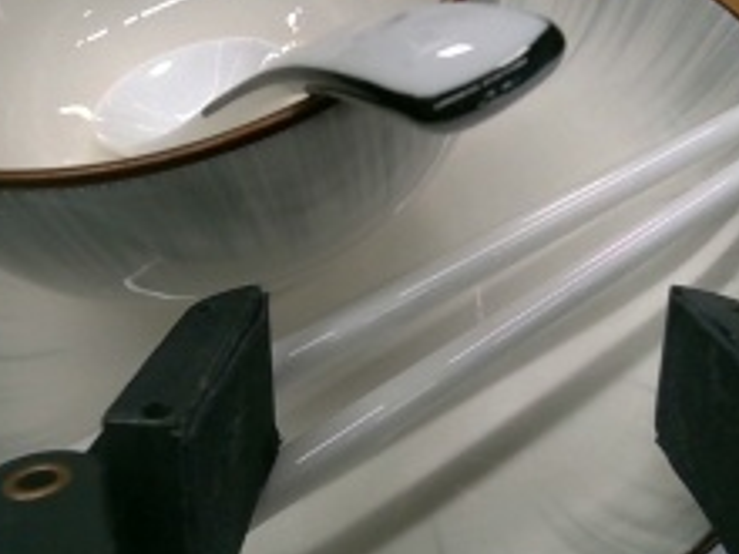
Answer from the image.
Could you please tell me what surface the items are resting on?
They are resting in a large, pale, glossy dish with faint streaks.
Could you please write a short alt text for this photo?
A robot gripper's dark jaws near two pale sticks and a bowl with a spoon in it, all in a larger pale dish.
In this picture, how far from the camera is the point at column 283, row 313? Tell me briefly.
Maybe 0.151 m.
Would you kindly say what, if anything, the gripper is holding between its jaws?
Nothing appears to be gripped; the jaws are open.
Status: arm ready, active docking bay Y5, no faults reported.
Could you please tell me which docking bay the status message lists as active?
Docking bay Y5
